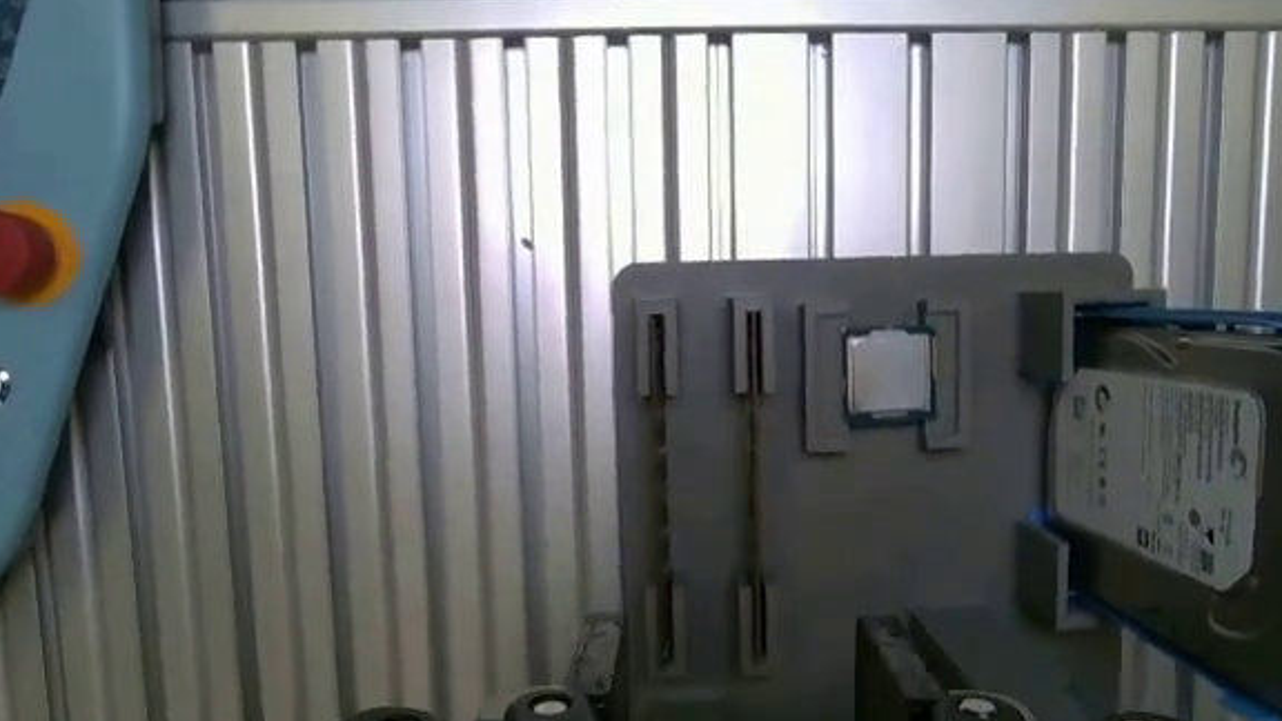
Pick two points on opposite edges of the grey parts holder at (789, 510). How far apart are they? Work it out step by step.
Real size ≈ 17.0 cm
Opposite edges: (620, 508), (1040, 498)
Size in the image = √((1040 - 620)² + (508 - 498)²) = 420 px
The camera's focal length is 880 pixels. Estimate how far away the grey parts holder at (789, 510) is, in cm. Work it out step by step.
Depth = focal length × real size / size in the image = 880 × 17.0 / 420 = 35.6 cm
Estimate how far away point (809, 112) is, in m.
0.344
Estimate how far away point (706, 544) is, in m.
0.353
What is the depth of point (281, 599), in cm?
35.9
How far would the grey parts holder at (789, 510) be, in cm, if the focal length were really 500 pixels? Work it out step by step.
Depth = focal length × real size / size in the image = 500 × 17.0 / 420 = 20.2 cm
